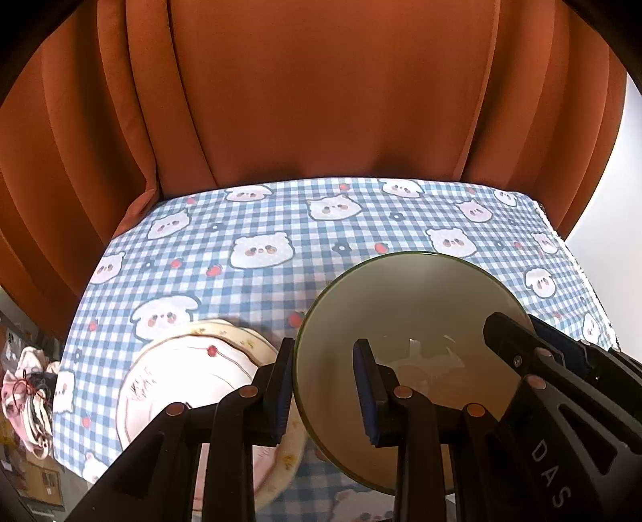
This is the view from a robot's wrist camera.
Prompt: Need depth of the checked tablecloth at pixel [321, 233] from the camera.
[a] 0.70m [b] 0.40m
Response: b

Prompt: How far is the orange curtain at pixel [321, 100] from me, looking through this camera?
[a] 0.11m [b] 0.20m [c] 0.37m [d] 0.06m
Response: c

Prompt: What's the distance to the spot at pixel [213, 414] from the camera position?
[a] 0.07m [b] 0.15m
Response: a

Prompt: What's the camera's distance to the spot at pixel [248, 429]?
[a] 0.18m [b] 0.30m [c] 0.06m [d] 0.11m
Response: c

Prompt: Give an estimate of the distance between the spot at pixel [383, 378] and the orange curtain at pixel [321, 100].
[a] 0.72m [b] 1.13m [c] 0.46m [d] 1.78m
Response: c

Prompt: What's the camera's distance to the spot at pixel [211, 339]?
[a] 0.46m [b] 0.23m
Response: b

Prompt: Quick one: depth of the spot at pixel [290, 189]?
[a] 0.93m [b] 1.76m [c] 0.49m
Response: c

